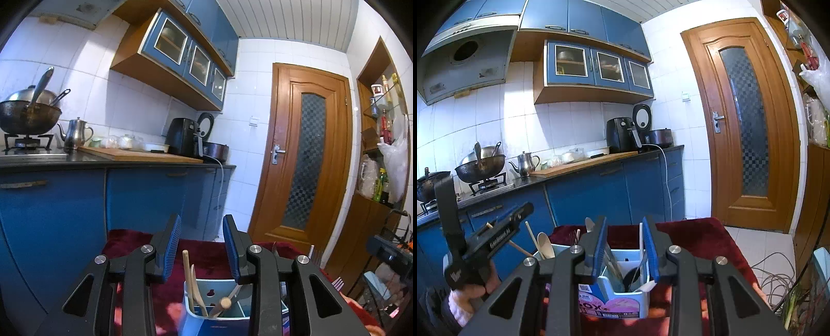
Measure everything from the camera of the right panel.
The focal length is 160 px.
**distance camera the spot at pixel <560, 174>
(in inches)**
about 25 in

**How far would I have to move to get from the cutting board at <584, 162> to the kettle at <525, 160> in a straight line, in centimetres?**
about 48 cm

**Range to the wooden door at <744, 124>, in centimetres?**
about 93 cm

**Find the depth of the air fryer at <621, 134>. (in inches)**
about 46 in

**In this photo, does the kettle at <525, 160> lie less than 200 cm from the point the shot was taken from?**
yes

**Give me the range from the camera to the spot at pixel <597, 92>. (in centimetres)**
about 109 cm

